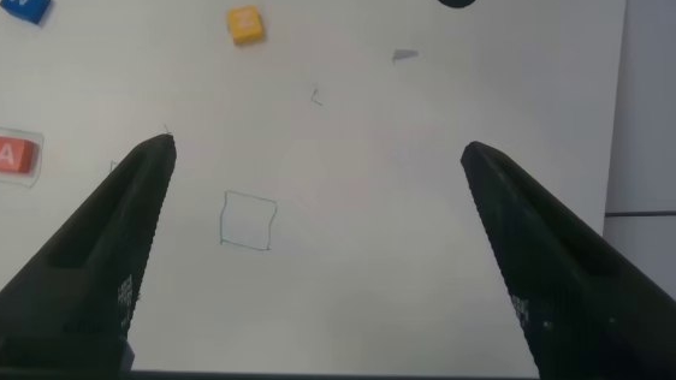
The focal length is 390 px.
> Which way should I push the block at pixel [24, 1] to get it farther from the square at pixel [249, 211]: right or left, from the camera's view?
left
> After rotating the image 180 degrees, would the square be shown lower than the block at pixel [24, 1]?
no
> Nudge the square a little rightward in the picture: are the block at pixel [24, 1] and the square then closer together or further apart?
further apart
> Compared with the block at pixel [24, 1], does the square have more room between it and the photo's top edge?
yes
